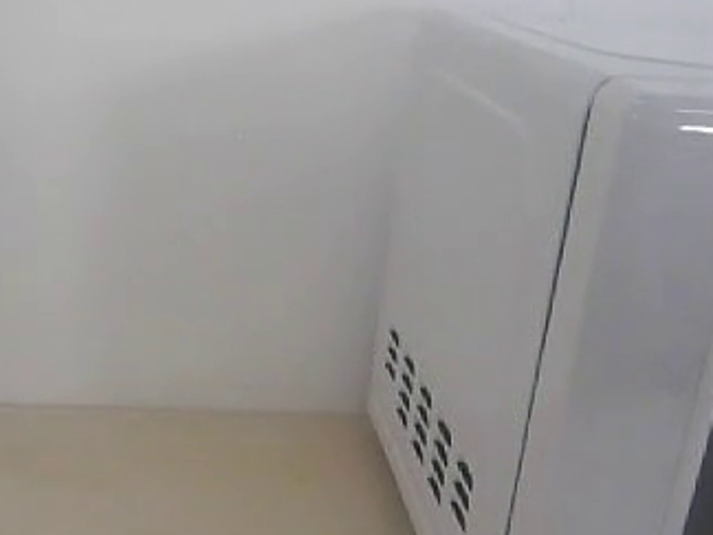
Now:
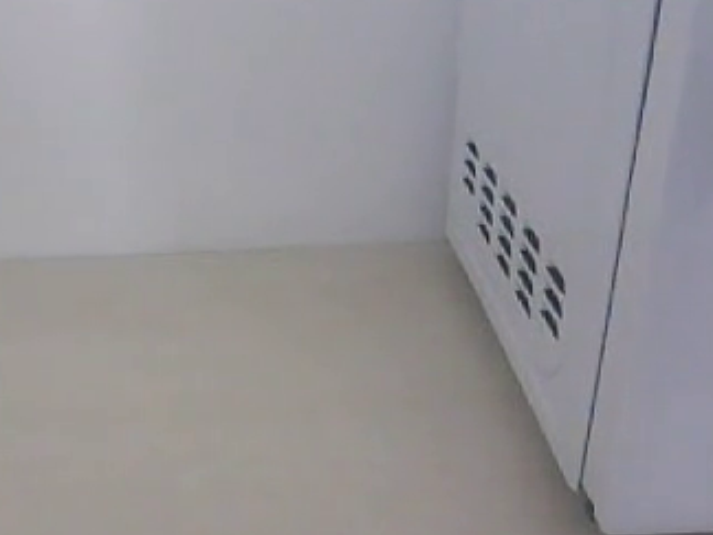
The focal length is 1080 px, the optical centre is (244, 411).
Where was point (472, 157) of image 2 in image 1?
[394, 345]
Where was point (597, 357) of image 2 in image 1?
out of view
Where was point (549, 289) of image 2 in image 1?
[458, 483]
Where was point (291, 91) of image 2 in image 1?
[229, 266]
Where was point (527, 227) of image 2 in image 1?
[440, 420]
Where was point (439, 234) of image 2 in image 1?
[360, 408]
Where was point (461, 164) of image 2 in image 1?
[383, 348]
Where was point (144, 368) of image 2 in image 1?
[64, 521]
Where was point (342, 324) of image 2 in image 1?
[262, 491]
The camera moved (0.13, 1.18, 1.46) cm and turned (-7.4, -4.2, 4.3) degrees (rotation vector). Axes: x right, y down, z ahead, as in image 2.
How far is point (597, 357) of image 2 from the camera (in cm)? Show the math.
Same point in image 1: out of view, so can't triangulate
Depth ~ 36.8 cm
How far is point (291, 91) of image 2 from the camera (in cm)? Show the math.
Same point in image 1: (229, 266)
Lens distortion: small
Corrected for the turn = (229, 266) rotated by (7.4, 4.2, -4.3) degrees = (292, 119)
Parallax in y = 119 - 91 = 28 px
Pixels from centre = 119 - 411 = -292 px
Depth = (focal length * move down - pixels from centre * move ahead) / parallax = (1080 * 1.18 - (-292) * 1.46) / 28 = (1274.4 - (-426.32)) / 28 = 1700.72 / 28 = 60.7 cm
